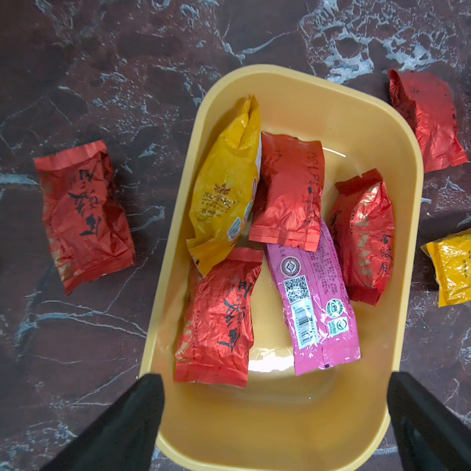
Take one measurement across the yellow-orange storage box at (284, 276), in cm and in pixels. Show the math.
True span ≈ 16.5 cm
Opposite edges: (164, 256), (408, 298)
Span in pixels = √((408 − 164)² + (298 − 256)²) = 248 px
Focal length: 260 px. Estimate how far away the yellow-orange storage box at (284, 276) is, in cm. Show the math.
Distance = focal length × true span ÷ span in pixels = 260 × 16.5 ÷ 248 = 17.3 cm
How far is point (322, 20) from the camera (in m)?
0.261
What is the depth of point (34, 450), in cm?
19.8
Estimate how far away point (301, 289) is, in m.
0.197
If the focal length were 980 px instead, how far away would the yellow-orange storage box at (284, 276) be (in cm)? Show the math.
Distance = focal length × true span ÷ span in pixels = 980 × 16.5 ÷ 248 = 65.2 cm
